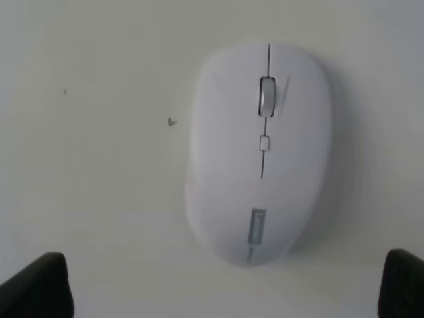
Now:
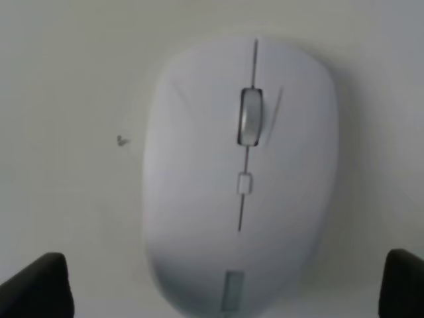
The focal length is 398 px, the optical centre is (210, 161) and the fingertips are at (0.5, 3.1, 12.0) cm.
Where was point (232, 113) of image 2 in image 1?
[254, 94]
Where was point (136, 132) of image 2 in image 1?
[182, 115]
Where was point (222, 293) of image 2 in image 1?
[249, 227]
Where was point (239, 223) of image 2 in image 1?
[261, 171]
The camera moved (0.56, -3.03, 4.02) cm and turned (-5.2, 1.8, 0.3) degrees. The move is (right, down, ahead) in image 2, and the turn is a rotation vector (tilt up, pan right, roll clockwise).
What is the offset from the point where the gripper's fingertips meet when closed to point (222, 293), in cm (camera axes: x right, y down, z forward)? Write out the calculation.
Match in image 1: (249, 227)
Lens distortion: small
With the camera's turn undone = (249, 227) rotated by (5.2, -1.8, -0.3) degrees = (236, 190)
Disparity in y = 190 - 293 = -103 px
Pixels from centre = 190 - 161 = 29 px
Depth = (focal length · move down - pixels from centre · move ahead) / disparity = (398 · (-3.03) - 29 · 4.02) / (-103) = (-1205.94 - 116.58) / (-103) = -1322.52 / (-103) = 12.8 cm
Right of the camera = (x - centre x) · depth / focal length = (222 - 210) · 12.8 / 398 = 0.4 cm
Down from the camera = (y - centre y) · depth / focal length = (293 - 161) · 12.8 / 398 = 4.2 cm
From the fingertips = (right, down, depth) - fingertips = (0.4, 4.2, 12.8) - (0.5, 3.1, 12.0) = (-0.1, 1.1, 0.8) cm
Between the fingers? maybe
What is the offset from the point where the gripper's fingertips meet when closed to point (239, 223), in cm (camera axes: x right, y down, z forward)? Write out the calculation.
Match in image 1: (261, 171)
Lens distortion: small
With the camera's turn undone = (261, 171) rotated by (5.2, -1.8, -0.3) degrees = (248, 135)
Disparity in y = 135 - 223 = -88 px
Pixels from centre = 135 - 161 = -26 px
Depth = (focal length · move down - pixels from centre · move ahead) / disparity = (398 · (-3.03) - (-26) · 4.02) / (-88) = (-1205.94 - (-104.52)) / (-88) = -1101.42 / (-88) = 12.5 cm
Right of the camera = (x - centre x) · depth / focal length = (239 - 210) · 12.5 / 398 = 0.9 cm
Down from the camera = (y - centre y) · depth / focal length = (223 - 161) · 12.5 / 398 = 1.9 cm
From the fingertips = (right, down, depth) - fingertips = (0.9, 1.9, 12.5) - (0.5, 3.1, 12.0) = (0.4, -1.2, 0.5) cm
Between the fingers? maybe
